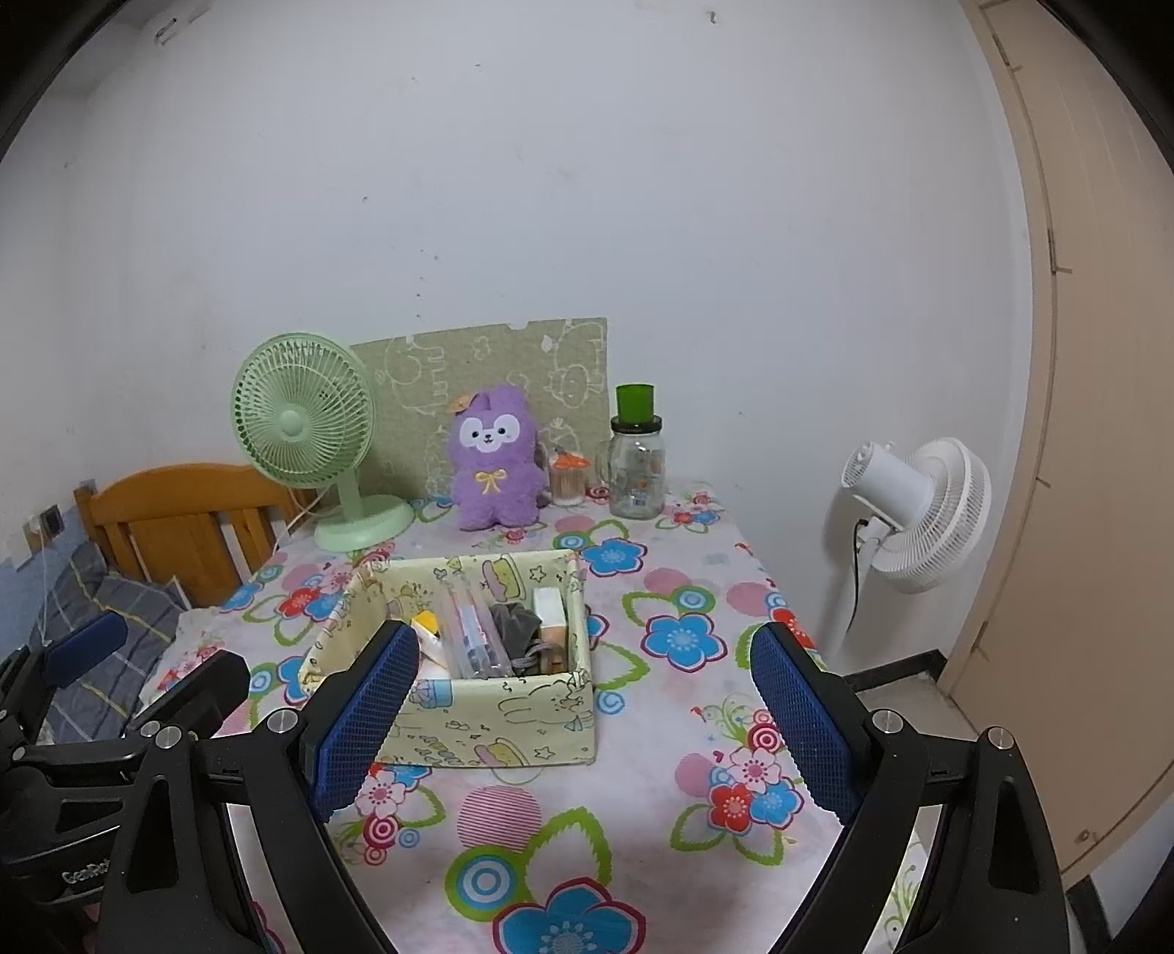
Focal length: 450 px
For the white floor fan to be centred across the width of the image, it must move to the left.
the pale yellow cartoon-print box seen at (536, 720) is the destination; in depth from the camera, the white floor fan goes closer
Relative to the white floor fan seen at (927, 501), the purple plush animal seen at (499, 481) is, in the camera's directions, 69.0 cm left, 2.7 cm up and 3.5 cm forward.
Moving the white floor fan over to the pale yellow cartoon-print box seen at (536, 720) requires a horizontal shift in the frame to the left.
